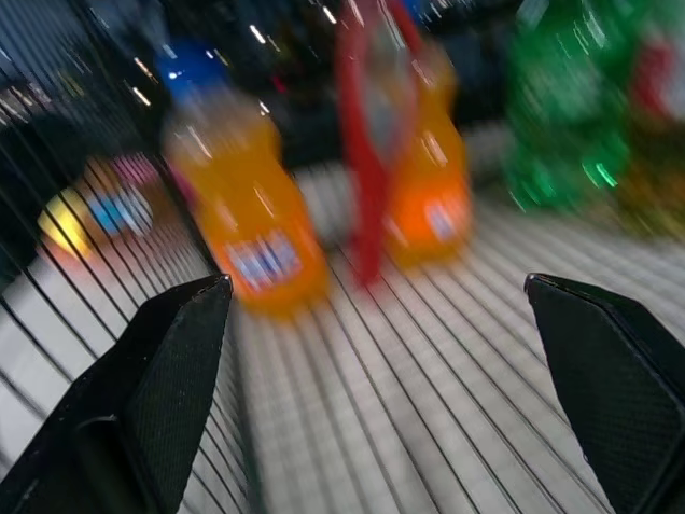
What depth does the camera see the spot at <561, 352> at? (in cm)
approx. 8.8 cm

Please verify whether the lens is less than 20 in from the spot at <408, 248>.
yes

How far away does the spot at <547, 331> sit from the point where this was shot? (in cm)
approx. 9.4 cm

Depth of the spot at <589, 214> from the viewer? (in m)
approx. 0.259 m

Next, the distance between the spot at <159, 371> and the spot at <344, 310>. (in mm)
approx. 184 mm

